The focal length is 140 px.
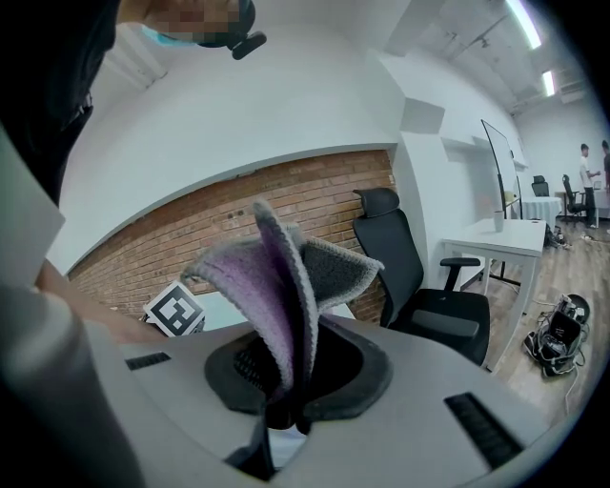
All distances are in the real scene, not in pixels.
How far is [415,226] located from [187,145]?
1.53m

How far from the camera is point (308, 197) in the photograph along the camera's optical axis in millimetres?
865

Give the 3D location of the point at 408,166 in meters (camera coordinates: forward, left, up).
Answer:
(0.721, -0.659, 0.470)

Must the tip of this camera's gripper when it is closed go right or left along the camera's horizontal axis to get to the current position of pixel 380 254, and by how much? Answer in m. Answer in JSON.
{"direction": "right", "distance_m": 0.372}

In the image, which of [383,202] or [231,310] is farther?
[383,202]

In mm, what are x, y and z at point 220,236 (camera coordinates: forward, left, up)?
(853, 528, 30)

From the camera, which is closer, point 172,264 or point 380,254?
point 380,254

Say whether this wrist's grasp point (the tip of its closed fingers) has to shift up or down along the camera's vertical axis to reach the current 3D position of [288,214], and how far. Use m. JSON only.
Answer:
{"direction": "up", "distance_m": 0.216}

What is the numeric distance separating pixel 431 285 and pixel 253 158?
4.403 feet

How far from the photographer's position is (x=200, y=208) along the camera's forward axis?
817 mm

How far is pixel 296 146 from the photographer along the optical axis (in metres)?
0.70

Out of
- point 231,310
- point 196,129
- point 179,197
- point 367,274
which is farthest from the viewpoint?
point 179,197

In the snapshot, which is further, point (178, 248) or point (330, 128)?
point (178, 248)

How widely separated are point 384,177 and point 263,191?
82.4 cm

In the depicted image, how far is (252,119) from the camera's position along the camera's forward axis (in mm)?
661

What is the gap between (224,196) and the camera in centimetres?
82.3

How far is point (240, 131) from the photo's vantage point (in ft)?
2.18

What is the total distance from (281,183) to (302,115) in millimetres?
426

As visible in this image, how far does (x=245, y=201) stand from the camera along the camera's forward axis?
83.9 cm

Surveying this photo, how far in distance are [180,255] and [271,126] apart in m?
1.04

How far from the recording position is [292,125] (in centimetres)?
68.1

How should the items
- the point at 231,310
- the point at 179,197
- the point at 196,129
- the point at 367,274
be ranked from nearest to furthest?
the point at 367,274, the point at 231,310, the point at 196,129, the point at 179,197

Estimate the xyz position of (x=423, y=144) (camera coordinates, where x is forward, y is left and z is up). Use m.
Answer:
(0.676, -0.799, 0.644)

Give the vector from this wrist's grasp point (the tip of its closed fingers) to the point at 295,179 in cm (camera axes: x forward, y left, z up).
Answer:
(74.0, 3.5, 43.5)

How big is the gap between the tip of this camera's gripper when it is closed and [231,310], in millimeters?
605

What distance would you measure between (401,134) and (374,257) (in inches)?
31.45

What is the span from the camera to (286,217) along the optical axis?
0.87 m
